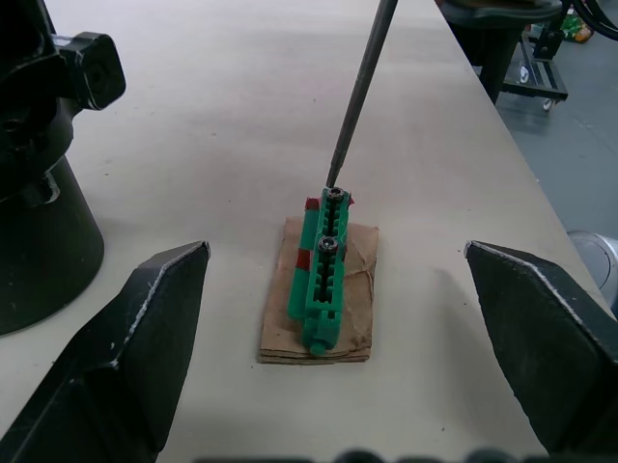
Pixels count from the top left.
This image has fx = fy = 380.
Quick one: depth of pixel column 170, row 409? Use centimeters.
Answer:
7.1 centimetres
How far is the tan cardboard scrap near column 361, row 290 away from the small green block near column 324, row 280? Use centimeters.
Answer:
1.5 centimetres
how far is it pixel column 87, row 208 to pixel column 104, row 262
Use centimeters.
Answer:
1.8 centimetres
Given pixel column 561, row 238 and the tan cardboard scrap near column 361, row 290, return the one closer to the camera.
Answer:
the tan cardboard scrap near column 361, row 290
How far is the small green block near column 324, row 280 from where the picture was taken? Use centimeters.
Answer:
9.9 centimetres
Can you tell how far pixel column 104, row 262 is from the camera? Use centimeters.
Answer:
11.7 centimetres
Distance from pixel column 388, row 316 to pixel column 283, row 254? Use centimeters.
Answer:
3.7 centimetres
